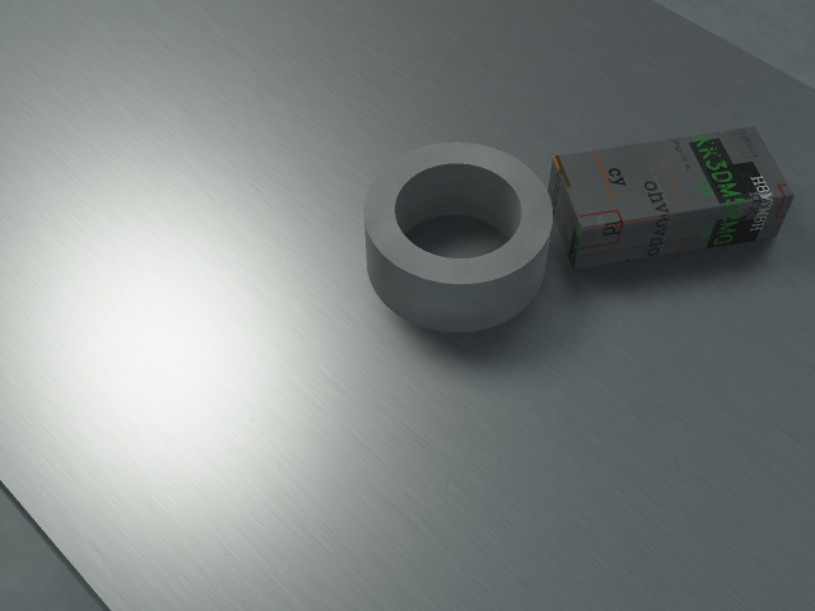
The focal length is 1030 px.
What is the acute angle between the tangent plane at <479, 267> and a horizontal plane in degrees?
Around 0 degrees
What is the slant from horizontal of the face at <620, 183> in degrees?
Around 0 degrees
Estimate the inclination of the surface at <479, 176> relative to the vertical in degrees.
Around 0 degrees
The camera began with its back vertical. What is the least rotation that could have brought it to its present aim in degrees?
Around 54 degrees
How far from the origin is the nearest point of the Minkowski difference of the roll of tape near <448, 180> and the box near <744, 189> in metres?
Around 0.014 m
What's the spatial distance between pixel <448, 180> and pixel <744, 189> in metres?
Around 0.182 m
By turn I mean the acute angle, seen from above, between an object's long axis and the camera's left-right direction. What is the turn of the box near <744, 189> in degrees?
Around 11 degrees
